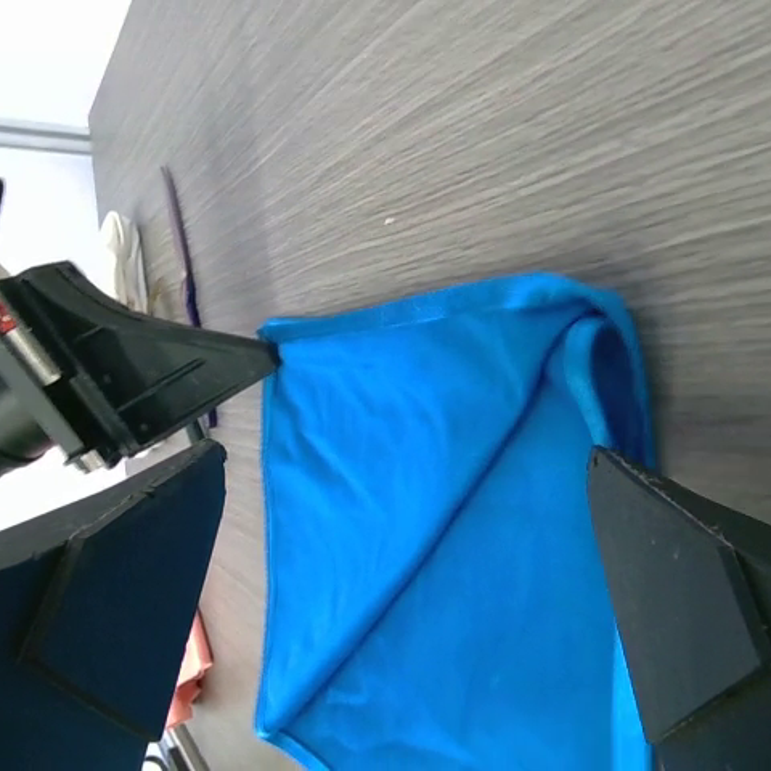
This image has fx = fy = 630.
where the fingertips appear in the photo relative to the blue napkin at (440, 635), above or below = above
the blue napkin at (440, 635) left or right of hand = right
